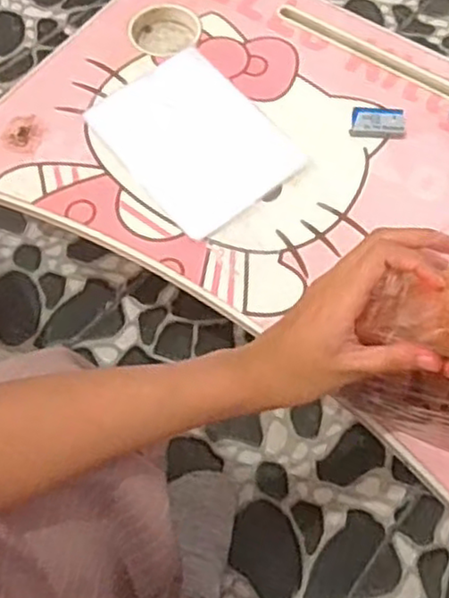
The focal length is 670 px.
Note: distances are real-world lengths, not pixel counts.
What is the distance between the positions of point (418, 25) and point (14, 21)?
24.72 inches

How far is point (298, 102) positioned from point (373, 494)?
0.415 metres

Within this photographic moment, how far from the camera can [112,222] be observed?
594 millimetres

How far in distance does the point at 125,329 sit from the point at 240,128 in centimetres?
30.1

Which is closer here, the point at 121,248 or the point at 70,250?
the point at 121,248

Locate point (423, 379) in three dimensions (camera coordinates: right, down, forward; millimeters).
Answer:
(125, 49, 425)

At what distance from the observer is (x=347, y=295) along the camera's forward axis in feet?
1.236

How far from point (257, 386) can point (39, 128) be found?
37.7 cm

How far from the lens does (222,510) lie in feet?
2.336

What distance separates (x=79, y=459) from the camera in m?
0.350

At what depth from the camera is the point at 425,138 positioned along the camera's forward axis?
2.027 ft

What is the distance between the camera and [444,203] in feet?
1.929

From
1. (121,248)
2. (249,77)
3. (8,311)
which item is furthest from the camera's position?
(8,311)

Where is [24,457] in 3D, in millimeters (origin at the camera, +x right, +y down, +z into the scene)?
(-93, 72, 331)

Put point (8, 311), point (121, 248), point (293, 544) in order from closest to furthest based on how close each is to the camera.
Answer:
point (121, 248), point (293, 544), point (8, 311)

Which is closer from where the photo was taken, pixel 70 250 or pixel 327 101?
pixel 327 101

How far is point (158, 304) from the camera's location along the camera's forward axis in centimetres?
82.1

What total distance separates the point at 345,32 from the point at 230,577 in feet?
1.856

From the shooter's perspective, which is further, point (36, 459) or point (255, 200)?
point (255, 200)

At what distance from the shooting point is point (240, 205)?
0.593 metres

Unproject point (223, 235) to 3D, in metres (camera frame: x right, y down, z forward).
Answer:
(-0.001, -0.058, 0.583)

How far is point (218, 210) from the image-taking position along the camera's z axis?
59.1 cm

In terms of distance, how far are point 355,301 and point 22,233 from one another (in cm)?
59.2
